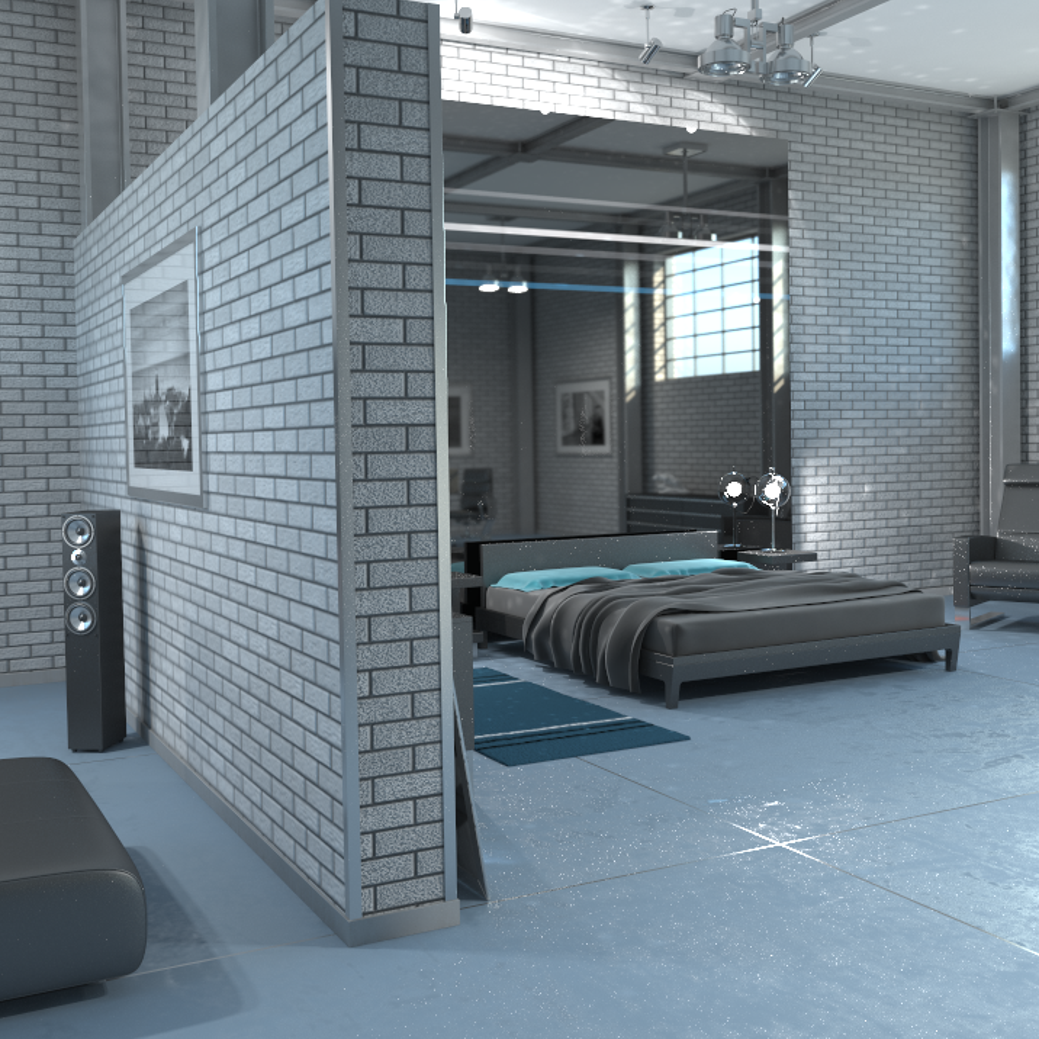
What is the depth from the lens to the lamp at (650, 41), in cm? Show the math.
Edge pixels: (649, 2), (647, 64)
Real span across the line of sight ≈ 38.7 cm
Span in the image = √((649 - 647)² + (64 - 2)²) = 62 px
Focal length ≈ 1290 px
Distance from the camera = focal length · real span / span in the image = 1290 · 38.7 / 62 = 805.2 cm
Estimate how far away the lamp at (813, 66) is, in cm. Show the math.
Edge pixels: (818, 33), (811, 86)
Real span across the line of sight ≈ 35.7 cm
Span in the image = √((818 - 811)² + (86 - 33)²) = 53 px
Distance from the camera = focal length · real span / span in the image = 1290 · 35.7 / 53 = 868.9 cm
